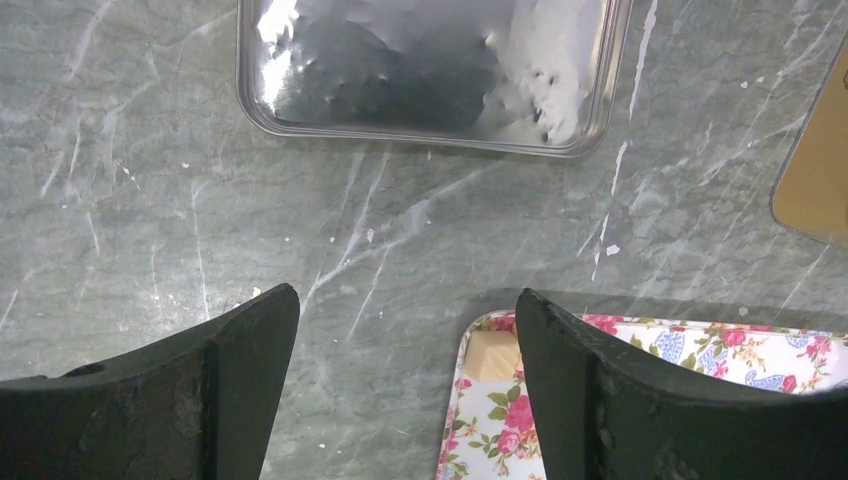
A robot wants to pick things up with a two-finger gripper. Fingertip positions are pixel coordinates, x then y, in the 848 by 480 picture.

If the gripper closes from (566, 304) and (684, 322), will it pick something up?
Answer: No

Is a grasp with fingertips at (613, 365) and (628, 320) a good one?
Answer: No

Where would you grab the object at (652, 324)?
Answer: [[621, 343], [638, 293]]

